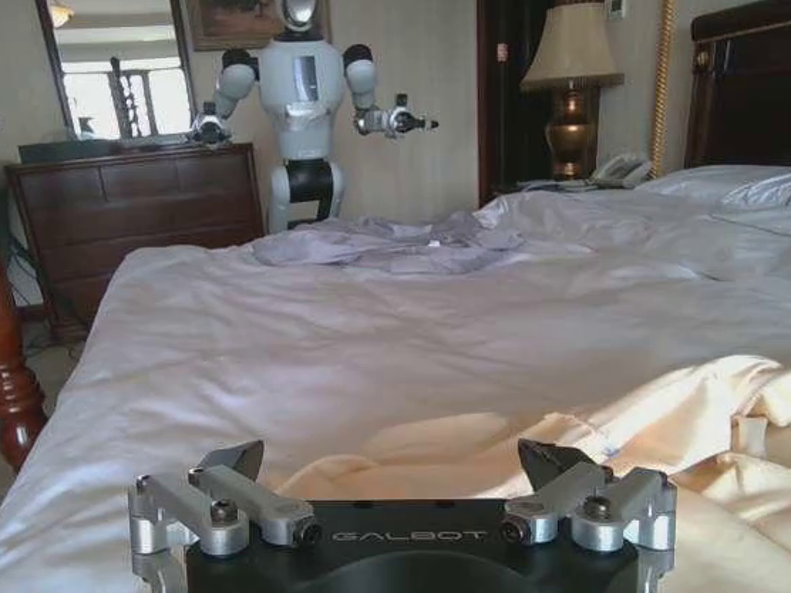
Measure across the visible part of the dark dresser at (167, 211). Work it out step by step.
Actual span ≈ 116.8 cm
Opposite edges: (30, 250), (256, 186)
Apparent span = sqrt((256 - 30)^2 + (250 - 186)^2) = 235 px
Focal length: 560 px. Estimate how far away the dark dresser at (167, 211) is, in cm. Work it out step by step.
Distance = focal length * actual span / apparent span = 560 * 116.8 / 235 = 278.3 cm
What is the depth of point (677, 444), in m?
0.43
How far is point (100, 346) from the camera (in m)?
0.85
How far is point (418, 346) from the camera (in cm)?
73.5
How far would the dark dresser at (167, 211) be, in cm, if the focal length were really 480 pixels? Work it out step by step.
Distance = focal length * actual span / apparent span = 480 * 116.8 / 235 = 238.6 cm
